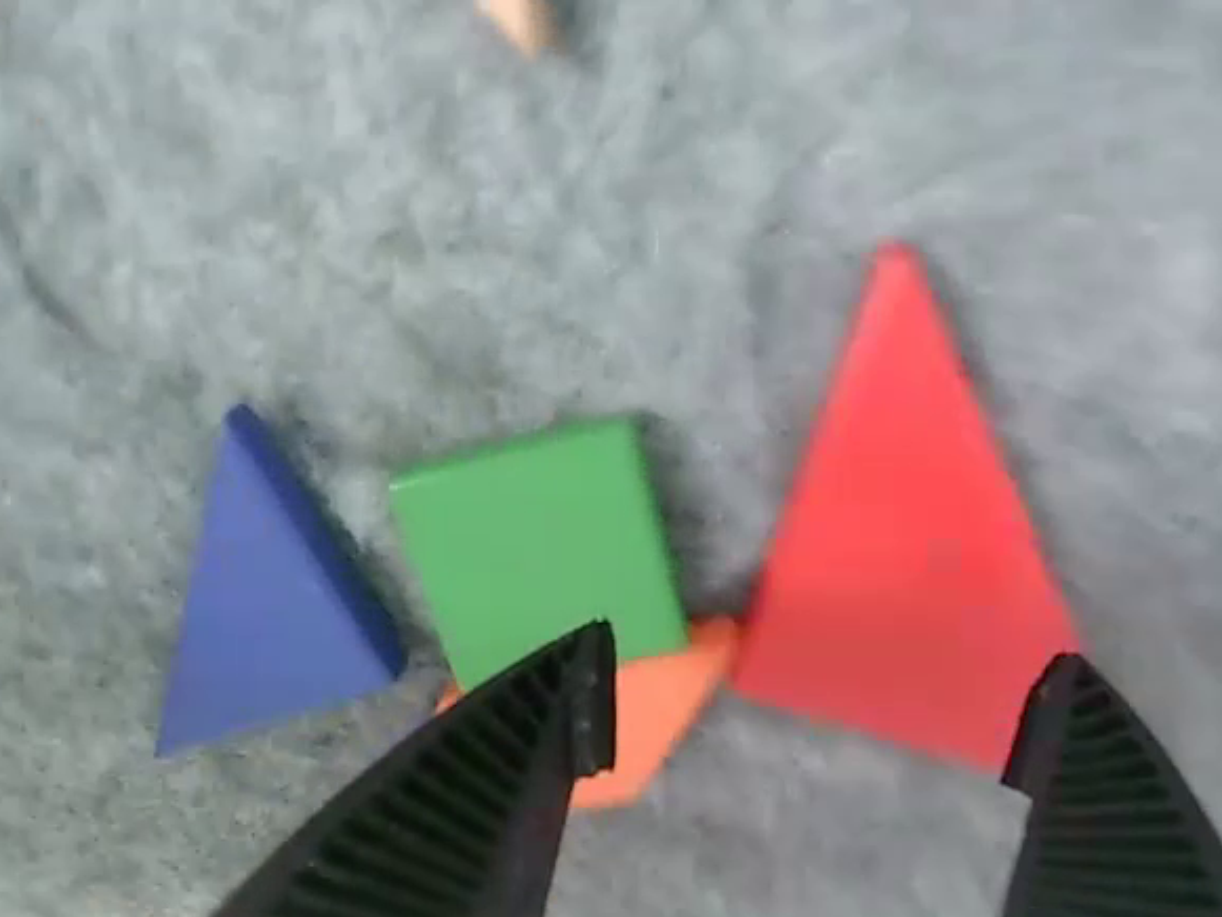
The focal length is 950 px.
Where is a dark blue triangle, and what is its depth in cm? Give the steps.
Location: (270, 598)
Opposite edges: (190, 577), (395, 621)
Size in the image = sqrt((395 - 190)^2 + (621 - 577)^2) = 210 px
Real size ≈ 3.2 cm
Depth = focal length * real size / size in the image = 950 * 3.2 / 210 = 14.5 cm
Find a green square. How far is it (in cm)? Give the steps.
Location: (537, 543)
Opposite edges: (421, 588), (663, 526)
Size in the image = sqrt((663 - 421)^2 + (588 - 526)^2) = 250 px
Real size ≈ 3.8 cm
Depth = focal length * real size / size in the image = 950 * 3.8 / 250 = 14.4 cm
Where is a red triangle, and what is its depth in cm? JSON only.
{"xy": [899, 547], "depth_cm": 14.2}
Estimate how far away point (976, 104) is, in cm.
11.9
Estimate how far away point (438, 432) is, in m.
0.14
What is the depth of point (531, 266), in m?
0.13
